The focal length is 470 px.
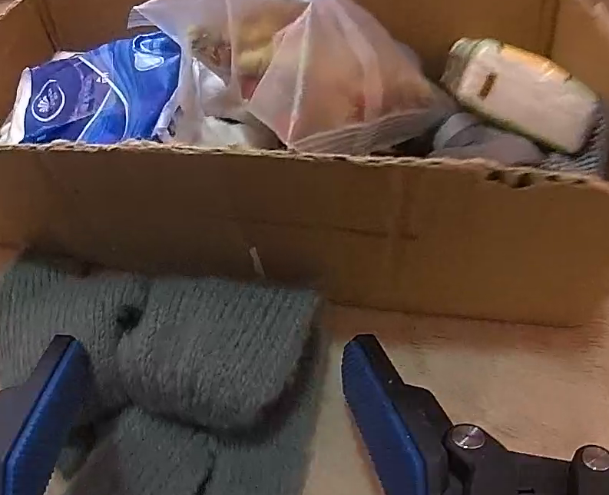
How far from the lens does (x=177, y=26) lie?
0.137 meters

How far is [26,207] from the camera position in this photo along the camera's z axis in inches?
5.17

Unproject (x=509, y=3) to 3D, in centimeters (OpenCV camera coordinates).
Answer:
(9.0, -9.7, 16.6)

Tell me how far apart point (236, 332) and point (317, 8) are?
8.9cm

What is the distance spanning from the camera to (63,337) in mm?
102

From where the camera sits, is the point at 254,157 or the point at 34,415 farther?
the point at 254,157

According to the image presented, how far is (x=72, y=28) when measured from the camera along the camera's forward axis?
203 mm

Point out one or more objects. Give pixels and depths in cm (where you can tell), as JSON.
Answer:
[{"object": "blue packet", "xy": [107, 97], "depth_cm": 13.7}, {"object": "clear plastic bag", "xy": [298, 59]}, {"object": "white packet", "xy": [520, 91], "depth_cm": 13.1}, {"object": "open cardboard box", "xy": [298, 220], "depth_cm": 11.1}]

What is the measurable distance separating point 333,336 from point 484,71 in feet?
0.310

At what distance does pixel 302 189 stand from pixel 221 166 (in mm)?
18

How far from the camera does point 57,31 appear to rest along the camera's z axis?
0.204 m

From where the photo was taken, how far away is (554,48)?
6.67 inches

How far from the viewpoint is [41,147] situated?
10.4cm

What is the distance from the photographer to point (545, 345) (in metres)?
0.136

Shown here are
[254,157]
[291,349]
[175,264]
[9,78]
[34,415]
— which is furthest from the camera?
[9,78]

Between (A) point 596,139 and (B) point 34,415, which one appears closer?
(B) point 34,415

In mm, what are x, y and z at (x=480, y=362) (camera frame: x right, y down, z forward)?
(55, 35, 136)

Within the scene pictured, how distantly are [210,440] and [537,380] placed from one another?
0.321ft
